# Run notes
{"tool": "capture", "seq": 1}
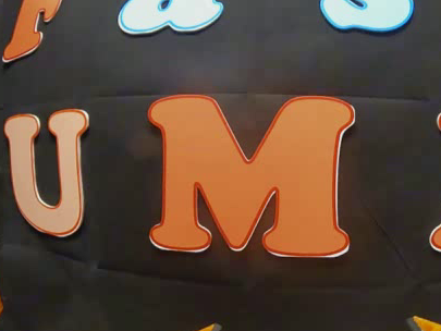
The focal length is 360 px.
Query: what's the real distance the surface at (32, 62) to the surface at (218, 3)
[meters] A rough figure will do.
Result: 0.47 meters.
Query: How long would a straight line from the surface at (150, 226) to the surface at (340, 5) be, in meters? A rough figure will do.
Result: 0.59 meters.
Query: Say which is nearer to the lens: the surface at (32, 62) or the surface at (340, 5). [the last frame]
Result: The surface at (340, 5).
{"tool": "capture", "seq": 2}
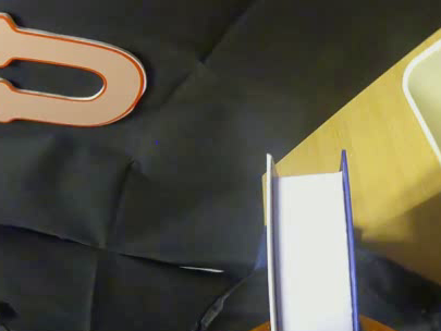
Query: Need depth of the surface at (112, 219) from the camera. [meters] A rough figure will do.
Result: 0.85 meters.
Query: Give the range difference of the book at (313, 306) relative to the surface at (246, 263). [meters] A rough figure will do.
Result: -0.86 meters.
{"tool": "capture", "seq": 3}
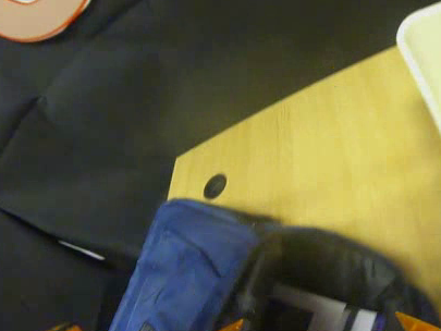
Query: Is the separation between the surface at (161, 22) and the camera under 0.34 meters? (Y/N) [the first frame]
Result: N.
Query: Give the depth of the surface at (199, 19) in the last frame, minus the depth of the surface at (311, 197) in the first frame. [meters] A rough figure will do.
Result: -0.10 meters.
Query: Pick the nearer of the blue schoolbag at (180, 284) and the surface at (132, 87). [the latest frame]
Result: The blue schoolbag at (180, 284).
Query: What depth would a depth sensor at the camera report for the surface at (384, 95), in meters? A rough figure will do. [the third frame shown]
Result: 0.46 meters.
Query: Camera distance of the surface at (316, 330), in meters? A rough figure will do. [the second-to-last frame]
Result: 0.12 meters.
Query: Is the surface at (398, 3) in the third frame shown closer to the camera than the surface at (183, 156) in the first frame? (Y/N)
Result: Y.
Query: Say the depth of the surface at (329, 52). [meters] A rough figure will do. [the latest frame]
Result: 0.51 meters.
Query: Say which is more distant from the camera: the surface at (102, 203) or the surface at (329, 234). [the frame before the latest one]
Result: The surface at (102, 203).
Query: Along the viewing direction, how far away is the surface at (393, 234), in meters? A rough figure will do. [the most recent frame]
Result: 0.33 meters.
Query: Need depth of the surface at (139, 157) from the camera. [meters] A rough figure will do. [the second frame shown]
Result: 0.80 meters.
